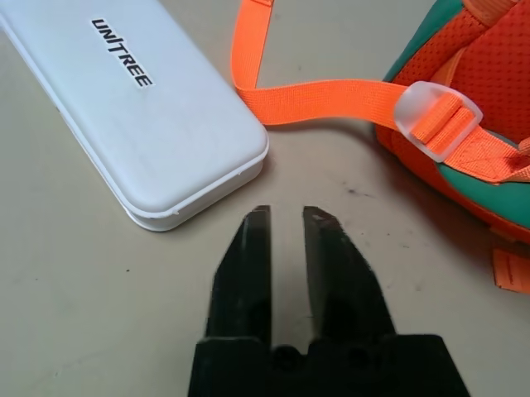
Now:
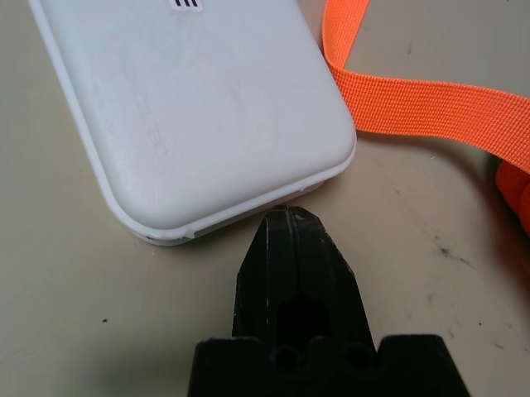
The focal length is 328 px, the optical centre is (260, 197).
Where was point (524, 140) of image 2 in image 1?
[382, 108]
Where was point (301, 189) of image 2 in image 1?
[239, 173]
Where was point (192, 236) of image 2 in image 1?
[177, 213]
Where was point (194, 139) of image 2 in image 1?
[165, 154]
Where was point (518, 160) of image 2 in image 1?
[385, 122]
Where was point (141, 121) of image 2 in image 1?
[132, 151]
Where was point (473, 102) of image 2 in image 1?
[344, 93]
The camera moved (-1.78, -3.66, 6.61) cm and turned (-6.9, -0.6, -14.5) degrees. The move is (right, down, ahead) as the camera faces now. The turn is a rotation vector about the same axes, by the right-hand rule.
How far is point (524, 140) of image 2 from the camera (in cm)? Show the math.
Match in image 1: (382, 108)
Lens distortion: small
Without the rotation = (382, 108) rotated by (6.9, 0.6, 14.5) degrees = (415, 100)
Parallax in x = 415 − 524 = -109 px
Pixels from centre = 415 − 260 = 155 px
Depth = (focal length × move right − pixels from centre × move ahead) ÷ parallax = (328 × (-1.78) − 155 × 6.61) ÷ (-109) = (-583.84 − 1024.55) ÷ (-109) = -1608.39 ÷ (-109) = 14.8 cm
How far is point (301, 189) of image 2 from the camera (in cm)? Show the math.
Match in image 1: (239, 173)
Lens distortion: small
Without the rotation = (239, 173) rotated by (6.9, 0.6, 14.5) degrees = (254, 129)
Parallax in y = 129 − 189 = -60 px
Pixels from centre = 129 − 197 = -68 px
Depth = (focal length × move down − pixels from centre × move ahead) ÷ parallax = (328 × (-3.66) − (-68) × 6.61) ÷ (-60) = (-1200.48 − (-449.48)) ÷ (-60) = -751 ÷ (-60) = 12.5 cm
